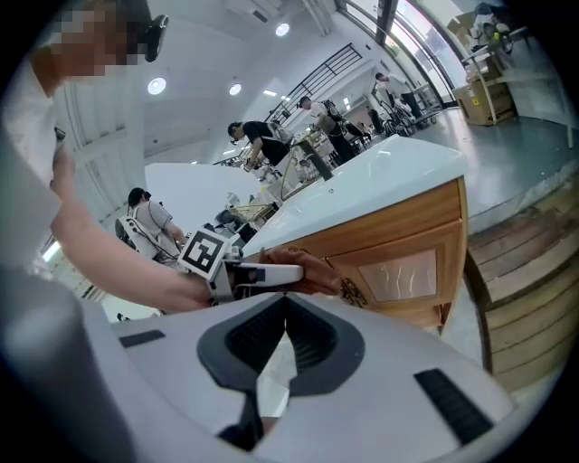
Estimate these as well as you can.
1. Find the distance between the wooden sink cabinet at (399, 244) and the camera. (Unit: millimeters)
Maybe 192 mm.
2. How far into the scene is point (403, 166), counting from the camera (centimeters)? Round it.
The depth is 17 cm.
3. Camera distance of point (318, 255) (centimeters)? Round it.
Roughly 29 cm from the viewpoint.
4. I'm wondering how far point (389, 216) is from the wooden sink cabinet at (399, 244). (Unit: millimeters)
Roughly 60 mm in a straight line.
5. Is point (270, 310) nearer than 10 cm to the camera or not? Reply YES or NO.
YES
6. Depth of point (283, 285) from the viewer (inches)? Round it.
About 8 in from the camera.
